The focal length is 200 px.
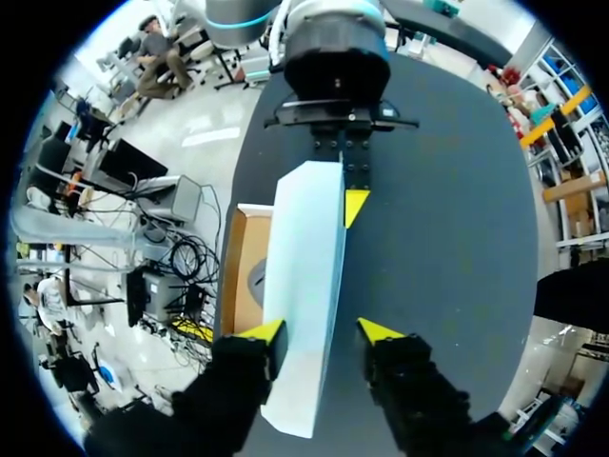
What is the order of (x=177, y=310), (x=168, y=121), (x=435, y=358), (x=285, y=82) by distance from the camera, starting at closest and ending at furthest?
(x=435, y=358)
(x=285, y=82)
(x=177, y=310)
(x=168, y=121)

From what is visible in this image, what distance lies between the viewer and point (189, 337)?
1.004 meters

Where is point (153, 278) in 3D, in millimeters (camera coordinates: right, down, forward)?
(-856, 181, 765)

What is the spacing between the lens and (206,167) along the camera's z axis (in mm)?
1168

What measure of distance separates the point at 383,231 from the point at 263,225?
17.9cm

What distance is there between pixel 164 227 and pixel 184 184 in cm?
28.9

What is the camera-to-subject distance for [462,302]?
26.4cm

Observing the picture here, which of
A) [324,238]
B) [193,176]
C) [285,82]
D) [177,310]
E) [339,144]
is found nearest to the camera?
[324,238]

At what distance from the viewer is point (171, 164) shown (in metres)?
1.203

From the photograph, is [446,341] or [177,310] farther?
[177,310]

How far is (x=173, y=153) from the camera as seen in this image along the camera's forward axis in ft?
3.996

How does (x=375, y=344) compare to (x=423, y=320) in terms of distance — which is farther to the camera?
(x=423, y=320)

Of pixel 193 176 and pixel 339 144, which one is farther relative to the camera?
pixel 193 176

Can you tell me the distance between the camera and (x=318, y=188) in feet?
0.435

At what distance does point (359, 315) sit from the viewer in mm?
272

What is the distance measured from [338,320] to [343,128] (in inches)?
9.57

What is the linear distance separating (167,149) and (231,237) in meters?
1.744

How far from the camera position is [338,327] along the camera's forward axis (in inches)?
10.68

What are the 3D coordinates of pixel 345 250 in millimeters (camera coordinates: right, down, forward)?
(40, 10, 283)

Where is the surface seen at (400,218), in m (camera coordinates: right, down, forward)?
(0.125, -0.038, 0.285)

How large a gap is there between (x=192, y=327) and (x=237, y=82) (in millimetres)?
1956

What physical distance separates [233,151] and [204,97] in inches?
36.71

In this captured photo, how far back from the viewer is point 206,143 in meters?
1.199
